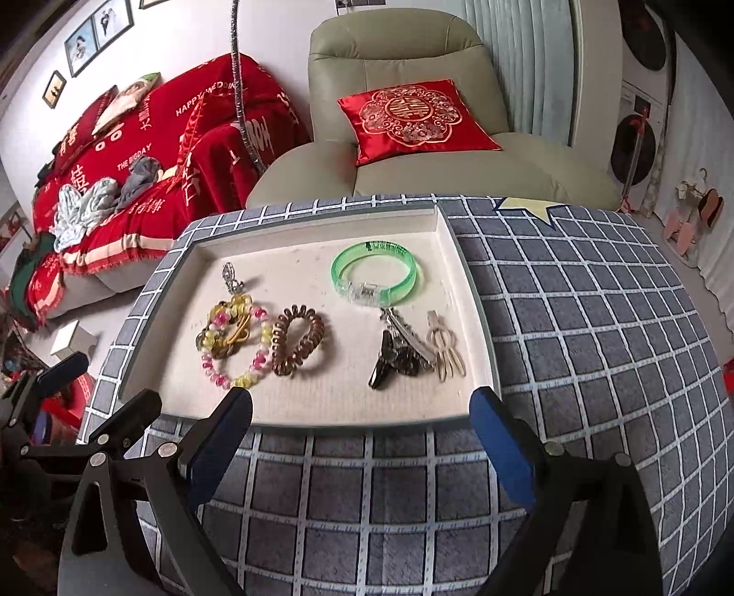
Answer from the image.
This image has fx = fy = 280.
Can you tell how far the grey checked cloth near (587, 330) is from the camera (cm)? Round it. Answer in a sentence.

The grey checked cloth near (587, 330) is at a depth of 19 cm.

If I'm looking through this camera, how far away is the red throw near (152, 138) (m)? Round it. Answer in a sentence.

The red throw near (152, 138) has a depth from the camera of 0.98 m.

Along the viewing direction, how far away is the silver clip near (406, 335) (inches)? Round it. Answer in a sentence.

The depth of the silver clip near (406, 335) is 8 in.

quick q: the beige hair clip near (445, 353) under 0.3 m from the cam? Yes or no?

Yes

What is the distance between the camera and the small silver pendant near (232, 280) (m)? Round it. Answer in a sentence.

Measured from the camera, the small silver pendant near (232, 280) is 0.26 m away.

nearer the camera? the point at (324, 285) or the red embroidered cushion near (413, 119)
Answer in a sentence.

When the point at (324, 285) and the red embroidered cushion near (413, 119) are compared by distance to the camera, the closer is the point at (324, 285).

